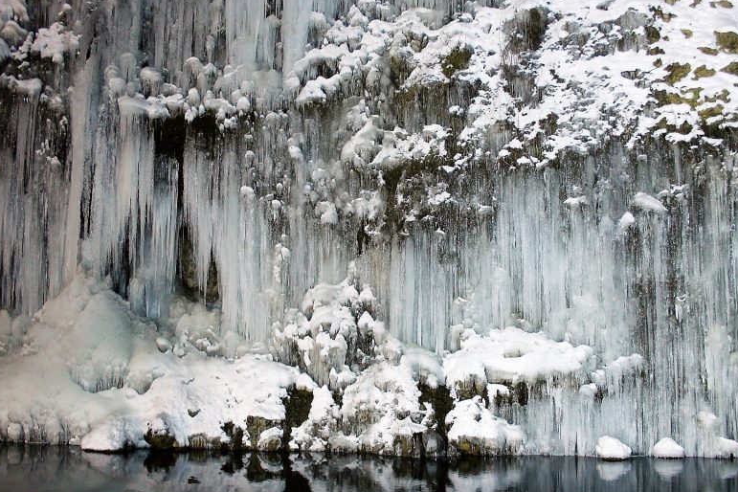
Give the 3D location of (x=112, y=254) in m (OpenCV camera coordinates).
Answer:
(-5.76, 0.19, 16.52)

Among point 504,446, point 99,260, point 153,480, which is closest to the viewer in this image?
point 153,480

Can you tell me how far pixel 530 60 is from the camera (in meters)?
15.7

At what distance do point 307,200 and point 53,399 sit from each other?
6644mm

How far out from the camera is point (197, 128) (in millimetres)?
16575

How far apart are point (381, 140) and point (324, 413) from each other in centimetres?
593

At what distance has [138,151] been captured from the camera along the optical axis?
53.6 feet

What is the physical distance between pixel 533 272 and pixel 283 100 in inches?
263

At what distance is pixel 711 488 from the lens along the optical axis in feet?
36.5

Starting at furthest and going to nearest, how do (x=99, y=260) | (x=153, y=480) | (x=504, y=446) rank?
(x=99, y=260), (x=504, y=446), (x=153, y=480)

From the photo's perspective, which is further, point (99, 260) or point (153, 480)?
point (99, 260)

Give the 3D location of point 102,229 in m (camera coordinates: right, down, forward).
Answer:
(-5.91, -0.37, 16.36)

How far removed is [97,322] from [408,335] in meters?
6.60

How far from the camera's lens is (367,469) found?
1285 centimetres

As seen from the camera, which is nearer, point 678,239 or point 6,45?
point 678,239

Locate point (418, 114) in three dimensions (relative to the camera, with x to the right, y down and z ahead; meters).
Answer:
(1.08, -2.86, 15.99)

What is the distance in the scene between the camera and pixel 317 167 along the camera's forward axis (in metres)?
16.1

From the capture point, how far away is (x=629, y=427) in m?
13.8

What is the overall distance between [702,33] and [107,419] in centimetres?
1420

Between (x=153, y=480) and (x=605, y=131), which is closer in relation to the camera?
(x=153, y=480)

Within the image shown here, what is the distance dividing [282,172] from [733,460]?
1063 cm

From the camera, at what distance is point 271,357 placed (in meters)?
15.5

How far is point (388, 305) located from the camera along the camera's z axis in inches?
597
